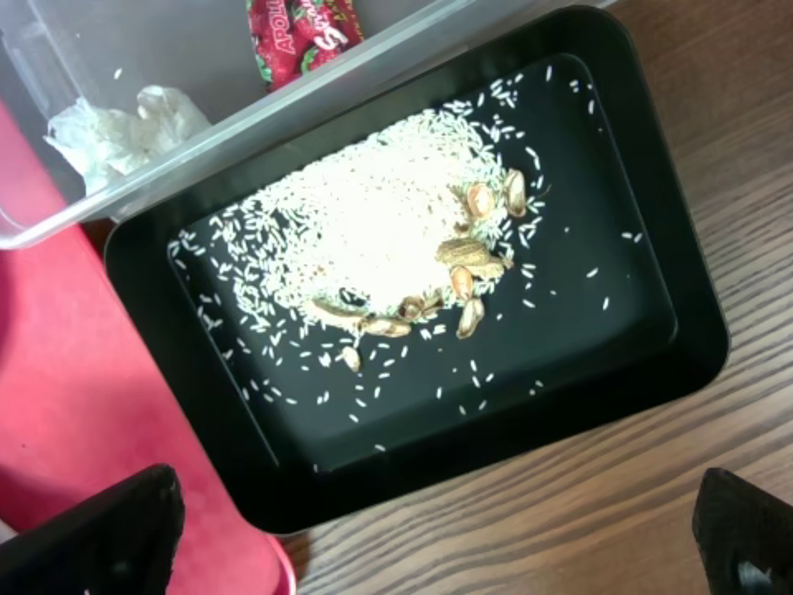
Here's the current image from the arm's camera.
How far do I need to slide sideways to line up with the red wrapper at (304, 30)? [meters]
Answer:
left 0.066 metres
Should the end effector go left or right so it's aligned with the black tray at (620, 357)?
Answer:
right
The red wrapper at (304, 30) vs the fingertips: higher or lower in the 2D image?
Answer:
higher
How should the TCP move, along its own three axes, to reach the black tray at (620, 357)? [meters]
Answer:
right 0.100 metres, then down 0.083 metres, then forward 0.184 metres
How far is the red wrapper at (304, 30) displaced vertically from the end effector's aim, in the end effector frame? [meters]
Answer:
up 0.081 metres
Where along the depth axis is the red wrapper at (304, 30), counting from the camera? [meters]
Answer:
0.259 metres
